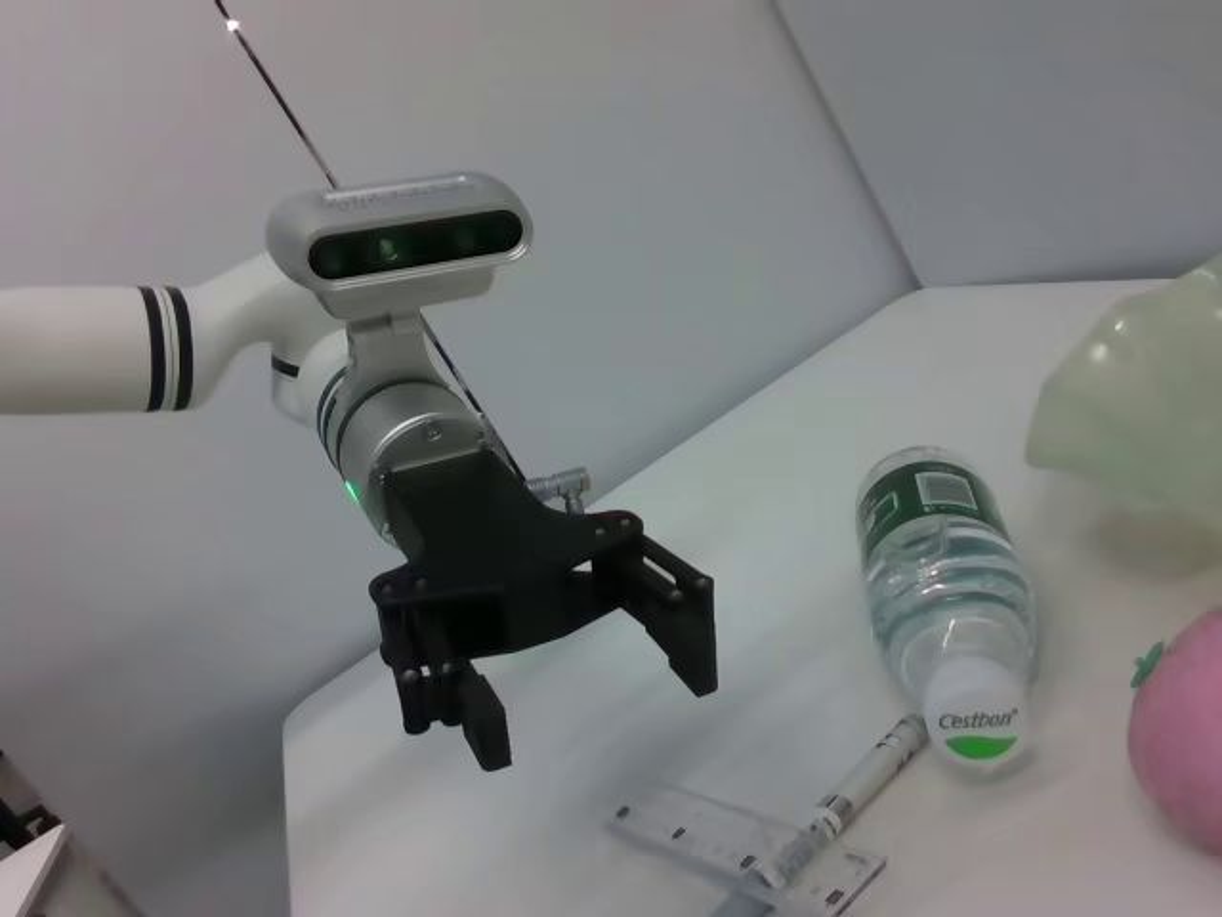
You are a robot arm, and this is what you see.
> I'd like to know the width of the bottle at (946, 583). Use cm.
The physical width of the bottle at (946, 583) comes out to 5.8 cm.
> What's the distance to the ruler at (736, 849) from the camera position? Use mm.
The estimated depth of the ruler at (736, 849) from the camera is 407 mm.
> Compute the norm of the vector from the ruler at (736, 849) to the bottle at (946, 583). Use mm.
Taking depth into account, the ruler at (736, 849) and the bottle at (946, 583) are 119 mm apart.
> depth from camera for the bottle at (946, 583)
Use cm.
The camera is separated from the bottle at (946, 583) by 41.1 cm.
